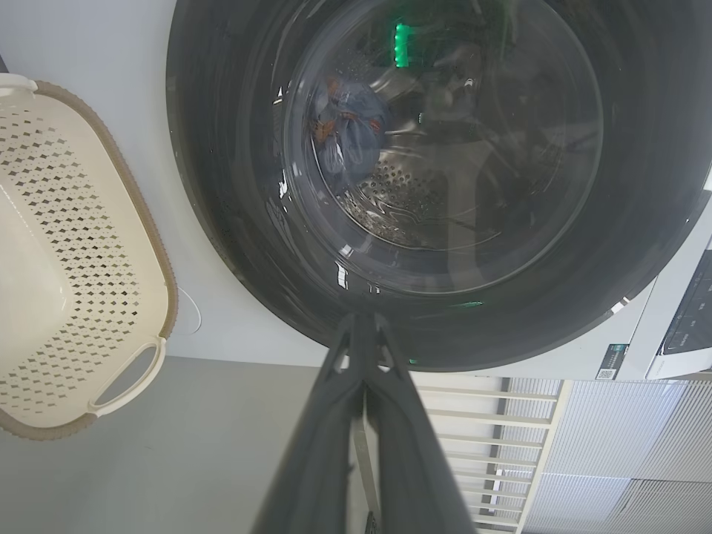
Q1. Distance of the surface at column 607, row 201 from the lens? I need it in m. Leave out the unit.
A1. 0.301

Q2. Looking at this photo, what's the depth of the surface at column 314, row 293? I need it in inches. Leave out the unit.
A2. 15.5

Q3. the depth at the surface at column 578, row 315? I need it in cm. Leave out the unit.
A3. 34.8

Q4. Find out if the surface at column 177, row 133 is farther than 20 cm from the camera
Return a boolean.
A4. true

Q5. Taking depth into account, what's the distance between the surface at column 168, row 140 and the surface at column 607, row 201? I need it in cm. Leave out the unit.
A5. 41.8

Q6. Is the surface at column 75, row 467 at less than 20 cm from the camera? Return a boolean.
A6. false

